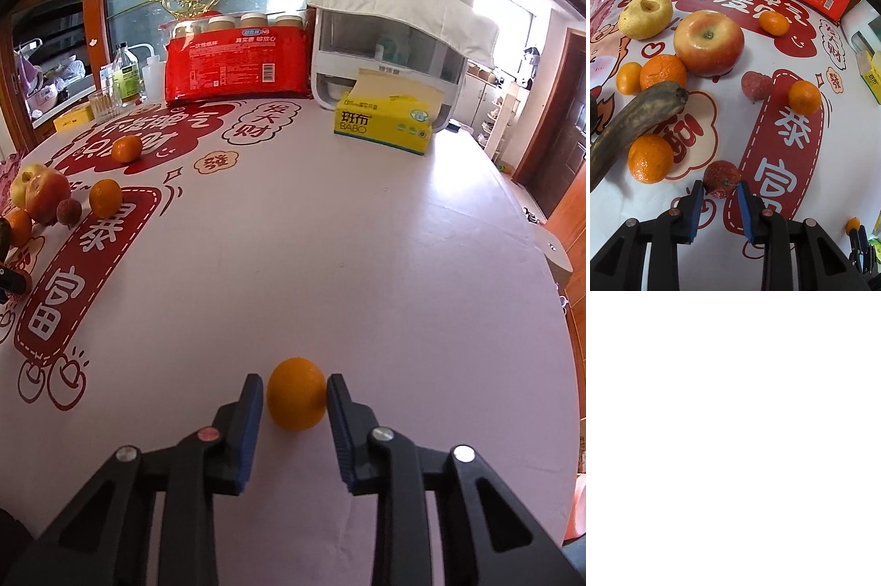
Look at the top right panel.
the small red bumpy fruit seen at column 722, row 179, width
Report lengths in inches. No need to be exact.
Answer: Maybe 1 in.
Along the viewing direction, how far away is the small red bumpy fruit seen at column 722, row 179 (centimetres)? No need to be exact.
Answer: Around 11 cm.
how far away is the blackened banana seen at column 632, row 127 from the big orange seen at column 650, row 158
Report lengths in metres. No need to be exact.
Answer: Roughly 0.03 m in a straight line.
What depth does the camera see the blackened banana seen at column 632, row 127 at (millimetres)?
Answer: That's 95 mm.
